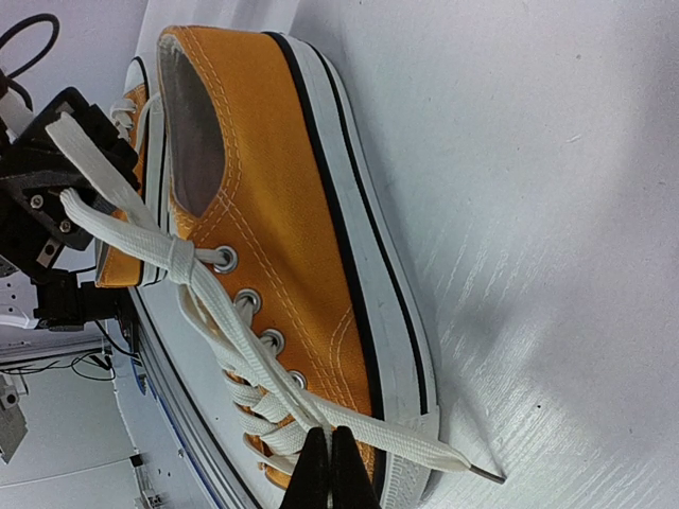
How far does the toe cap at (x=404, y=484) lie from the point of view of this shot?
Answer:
12.0 cm
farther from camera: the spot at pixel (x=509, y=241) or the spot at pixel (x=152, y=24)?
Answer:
the spot at pixel (x=152, y=24)
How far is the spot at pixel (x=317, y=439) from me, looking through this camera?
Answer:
8.4 cm
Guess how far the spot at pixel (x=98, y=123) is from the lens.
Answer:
17.7 cm
